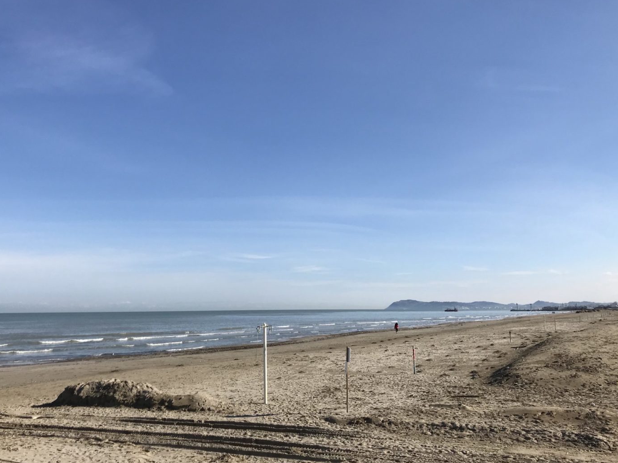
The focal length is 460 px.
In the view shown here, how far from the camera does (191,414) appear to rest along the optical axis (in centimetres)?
1206

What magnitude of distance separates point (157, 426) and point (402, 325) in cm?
7274

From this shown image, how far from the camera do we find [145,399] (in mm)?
13074

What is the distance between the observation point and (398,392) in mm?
14546

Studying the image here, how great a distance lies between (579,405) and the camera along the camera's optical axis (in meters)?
11.8

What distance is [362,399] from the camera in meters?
13.5

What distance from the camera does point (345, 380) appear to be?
17.3 meters

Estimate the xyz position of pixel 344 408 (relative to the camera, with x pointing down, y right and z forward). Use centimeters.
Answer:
(473, 93, 1238)

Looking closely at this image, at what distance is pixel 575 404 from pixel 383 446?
19.7ft

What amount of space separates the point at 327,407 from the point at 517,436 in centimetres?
480

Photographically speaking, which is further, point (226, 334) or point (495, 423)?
point (226, 334)

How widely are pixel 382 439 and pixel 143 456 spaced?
4.79m

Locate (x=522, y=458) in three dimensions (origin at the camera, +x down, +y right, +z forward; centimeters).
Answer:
(406, 380, 837)

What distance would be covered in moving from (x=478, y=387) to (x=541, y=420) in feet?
14.3

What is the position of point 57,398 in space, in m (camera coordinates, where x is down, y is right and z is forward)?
(5.23, -7.84, 14.31)

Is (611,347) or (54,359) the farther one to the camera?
(54,359)

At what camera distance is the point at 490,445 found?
9.10 meters

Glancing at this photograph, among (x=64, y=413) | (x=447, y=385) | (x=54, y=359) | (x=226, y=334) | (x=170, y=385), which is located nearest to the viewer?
(x=64, y=413)

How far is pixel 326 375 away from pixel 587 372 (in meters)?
9.23

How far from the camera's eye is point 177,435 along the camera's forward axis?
33.8 ft

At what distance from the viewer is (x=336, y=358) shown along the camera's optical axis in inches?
978

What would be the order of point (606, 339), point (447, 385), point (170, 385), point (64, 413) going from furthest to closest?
point (606, 339) → point (170, 385) → point (447, 385) → point (64, 413)

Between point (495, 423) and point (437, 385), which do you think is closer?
point (495, 423)
